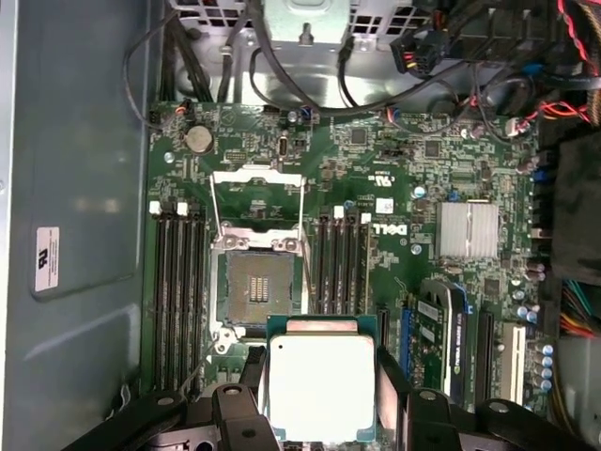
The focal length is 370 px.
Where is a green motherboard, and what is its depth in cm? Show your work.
Position in the image: (368, 209)
Endpoints: (146, 247), (526, 266)
Span in the image = √((526 − 146)² + (266 − 247)²) = 380 px
Actual span ≈ 29.7 cm
Depth = focal length × actual span / span in the image = 370 × 29.7 / 380 = 28.9 cm
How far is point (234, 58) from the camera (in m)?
0.30
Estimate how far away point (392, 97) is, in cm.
27.6
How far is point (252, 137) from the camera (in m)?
0.29
